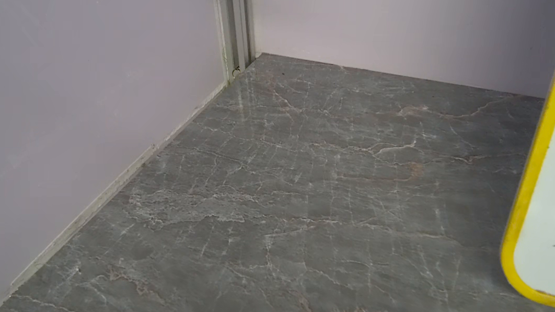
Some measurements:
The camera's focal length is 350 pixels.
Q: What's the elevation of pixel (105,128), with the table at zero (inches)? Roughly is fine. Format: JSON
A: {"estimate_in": 1}
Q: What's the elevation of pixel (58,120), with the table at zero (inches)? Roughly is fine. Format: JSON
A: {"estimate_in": 2}
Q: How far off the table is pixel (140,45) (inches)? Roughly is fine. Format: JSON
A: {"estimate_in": 3}
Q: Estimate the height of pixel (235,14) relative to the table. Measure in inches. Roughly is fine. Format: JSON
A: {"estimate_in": 2}
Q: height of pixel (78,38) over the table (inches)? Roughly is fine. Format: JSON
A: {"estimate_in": 4}
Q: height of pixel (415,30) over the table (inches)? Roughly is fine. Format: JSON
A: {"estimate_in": 2}
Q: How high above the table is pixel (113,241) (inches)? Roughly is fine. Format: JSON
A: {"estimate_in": 0}
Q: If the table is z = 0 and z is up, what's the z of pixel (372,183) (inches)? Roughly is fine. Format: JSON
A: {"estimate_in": 0}
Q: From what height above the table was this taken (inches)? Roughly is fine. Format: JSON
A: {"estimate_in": 8}
